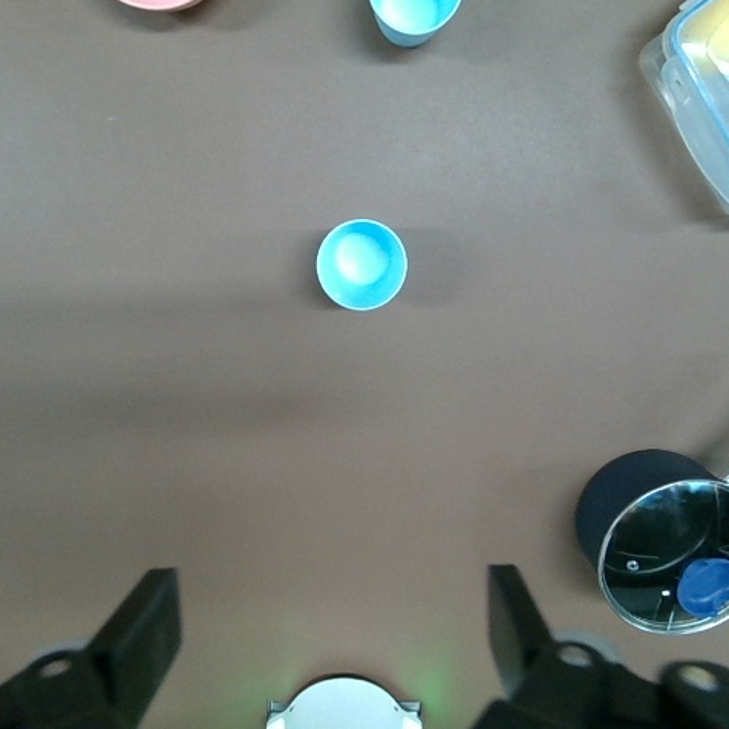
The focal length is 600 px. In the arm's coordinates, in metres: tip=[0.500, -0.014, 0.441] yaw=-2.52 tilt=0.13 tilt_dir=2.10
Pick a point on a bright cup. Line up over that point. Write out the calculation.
Bright cup: pixel (362, 261)
Spot straight below the gripper: (364, 314)
Error right in the picture ≈ -0.002 m
Error up in the picture ≈ 0.054 m
Picture right, in the arm's axes = (cos(yaw), sin(yaw)) = (cos(-2.52), sin(-2.52)) = (-0.813, -0.582)
Picture up, in the arm's axes = (-sin(yaw), cos(yaw)) = (0.582, -0.813)
Move = error right · picture right + error up · picture up = -0.002 · (-0.813, -0.582) + 0.054 · (0.582, -0.813) = (0.033, -0.043) m
Goal = tip + move = (0.500, -0.014) + (0.033, -0.043) = (0.533, -0.057) m
Length of the move = √(0.033² + (-0.043)²) = 0.054 m
Lined up before the move (within 0.02 m)? 0.054 ≥ 0.02, so no
